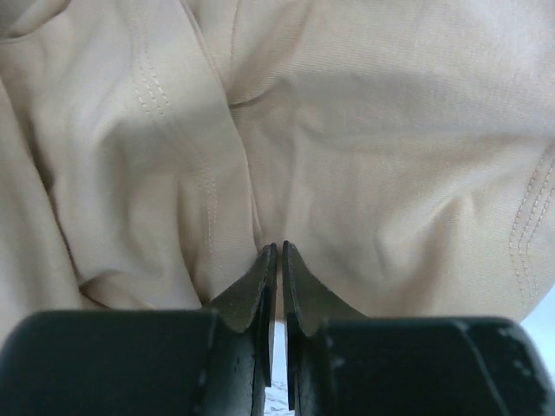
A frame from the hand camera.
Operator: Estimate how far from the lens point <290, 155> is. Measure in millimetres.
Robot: That's 142 millimetres.
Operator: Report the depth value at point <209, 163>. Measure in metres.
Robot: It's 0.138 metres away.
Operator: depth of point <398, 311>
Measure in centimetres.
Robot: I'd say 14.1 centimetres.
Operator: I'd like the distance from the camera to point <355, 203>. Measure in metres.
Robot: Approximately 0.137 metres.
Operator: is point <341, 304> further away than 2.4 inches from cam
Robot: Yes
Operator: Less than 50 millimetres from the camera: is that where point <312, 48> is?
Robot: No
